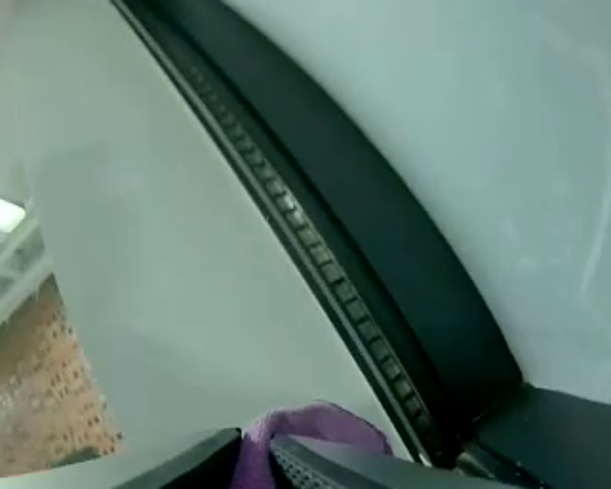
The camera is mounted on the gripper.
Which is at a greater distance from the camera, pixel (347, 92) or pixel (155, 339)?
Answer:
pixel (155, 339)
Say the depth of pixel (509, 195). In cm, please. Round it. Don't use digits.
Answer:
thirteen centimetres
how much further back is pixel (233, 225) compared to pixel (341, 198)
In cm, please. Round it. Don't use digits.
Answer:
ten centimetres
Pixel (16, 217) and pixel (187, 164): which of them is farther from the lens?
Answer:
pixel (16, 217)
